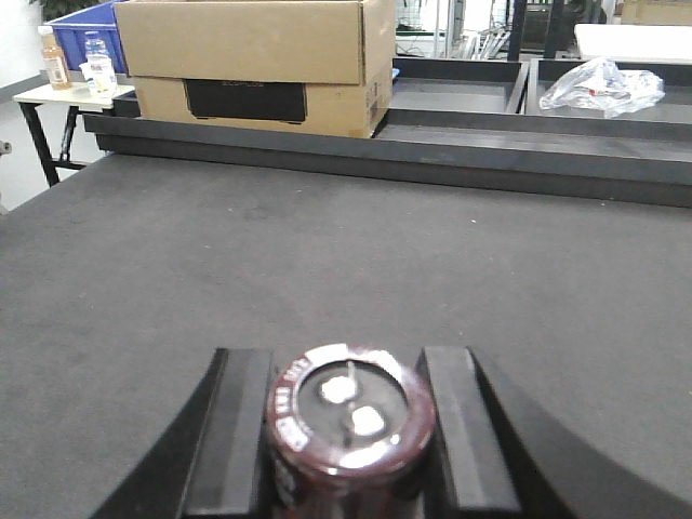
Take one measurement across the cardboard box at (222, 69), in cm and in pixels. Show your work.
True size ≈ 51.6 cm
Edge pixels: (129, 69), (391, 69)
Size in the image = 391 - 129 = 262 px
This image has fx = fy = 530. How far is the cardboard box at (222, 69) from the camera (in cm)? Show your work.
Distance = focal length × true size / size in the image = 530 × 51.6 / 262 = 104.4 cm
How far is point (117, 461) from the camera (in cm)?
49.5
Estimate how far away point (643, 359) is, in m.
0.588
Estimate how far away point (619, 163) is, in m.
0.859
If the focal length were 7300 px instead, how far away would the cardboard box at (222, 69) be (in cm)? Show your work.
Distance = focal length × true size / size in the image = 7300 × 51.6 / 262 = 1437.7 cm
